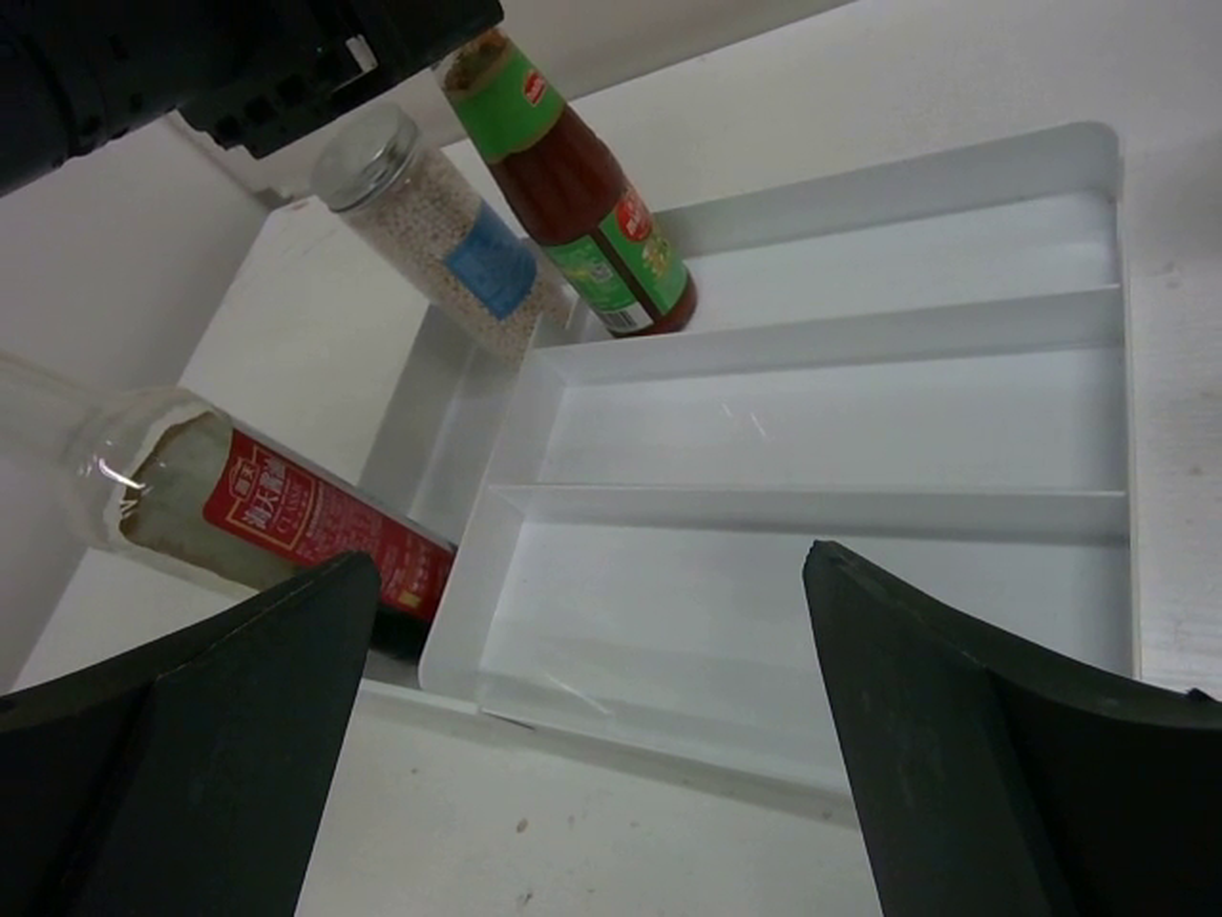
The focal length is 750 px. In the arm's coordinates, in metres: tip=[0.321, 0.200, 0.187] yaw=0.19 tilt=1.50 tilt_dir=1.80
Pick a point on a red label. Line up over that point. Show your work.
Red label: at (268, 522)
Where the gripper would land: (839, 749)
Gap right in the image ≈ -0.160 m
Gap up in the image ≈ 0.075 m
Image right, in the arm's axes = (cos(yaw), sin(yaw)) = (cos(0.19), sin(0.19)) = (0.982, 0.189)
Image up, in the arm's axes = (-sin(yaw), cos(yaw)) = (-0.189, 0.982)
Move = gap right × image right + gap up × image up = -0.160 × (0.982, 0.189) + 0.075 × (-0.189, 0.982) = (-0.171, 0.043) m
Target = tip + move = (0.321, 0.200) + (-0.171, 0.043) = (0.150, 0.243) m
Length of the move = √((-0.171)² + 0.043²) = 0.176 m
Lined up already (within 0.02 m)? 0.176 ≥ 0.02, so no
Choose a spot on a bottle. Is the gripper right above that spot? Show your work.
Bottle: at (581, 199)
Where the gripper would land: (839, 749)
Gap right in the image ≈ -0.037 m
Gap up in the image ≈ 0.208 m
Image right, in the arm's axes = (cos(yaw), sin(yaw)) = (cos(0.19), sin(0.19)) = (0.982, 0.189)
Image up, in the arm's axes = (-sin(yaw), cos(yaw)) = (-0.189, 0.982)
Move = gap right × image right + gap up × image up = -0.037 × (0.982, 0.189) + 0.208 × (-0.189, 0.982) = (-0.076, 0.197) m
Target = tip + move = (0.321, 0.200) + (-0.076, 0.197) = (0.245, 0.397) m
Length of the move = √((-0.076)² + 0.197²) = 0.211 m
Lined up (within 0.02 m)? 0.211 ≥ 0.02, so no
